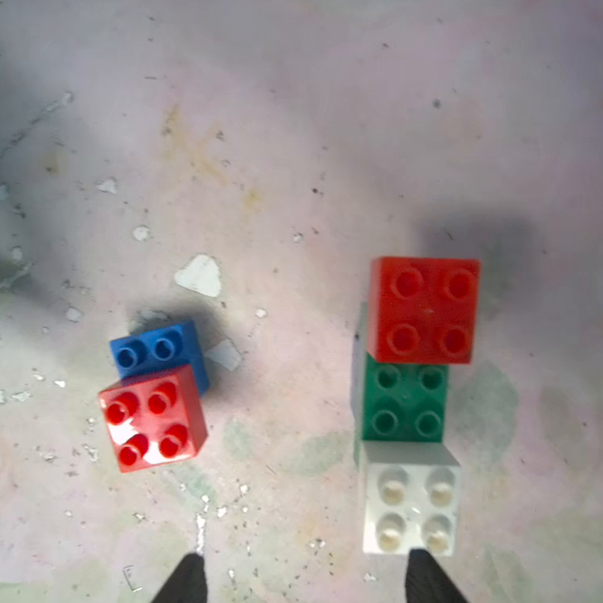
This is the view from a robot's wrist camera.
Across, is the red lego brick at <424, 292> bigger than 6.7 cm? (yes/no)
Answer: no
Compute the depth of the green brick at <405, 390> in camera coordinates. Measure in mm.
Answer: 150 mm
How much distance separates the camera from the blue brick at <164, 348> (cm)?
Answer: 17.1 cm
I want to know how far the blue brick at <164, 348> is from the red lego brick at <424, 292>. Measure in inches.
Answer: 4.2 in
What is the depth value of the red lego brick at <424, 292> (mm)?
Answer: 127 mm
